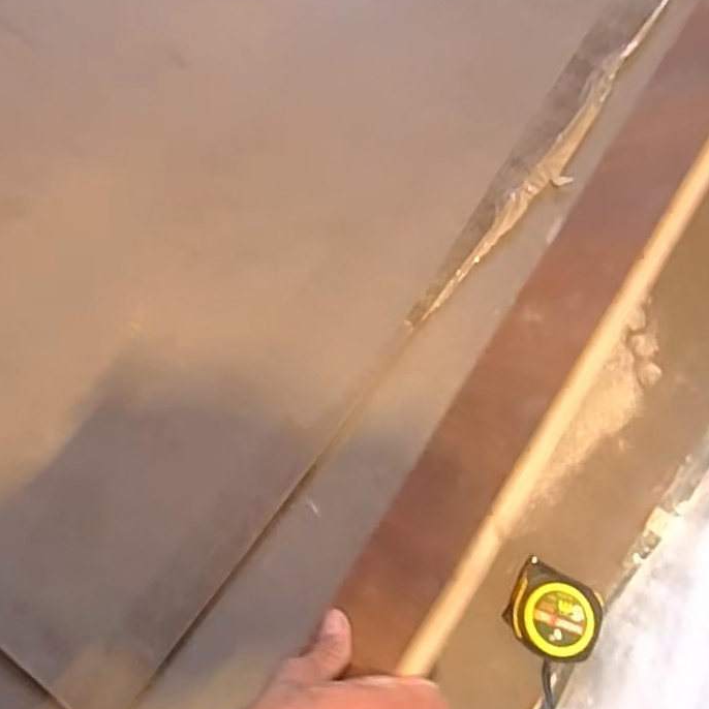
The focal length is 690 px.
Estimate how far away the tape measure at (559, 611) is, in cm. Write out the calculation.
Edges: (510, 594), (597, 642)
True span ≈ 7.5 cm
Apparent span = √((597 − 510)² + (642 − 594)²) = 99 px
Depth = focal length × true span / apparent span = 690 × 7.5 / 99 = 52.3 cm
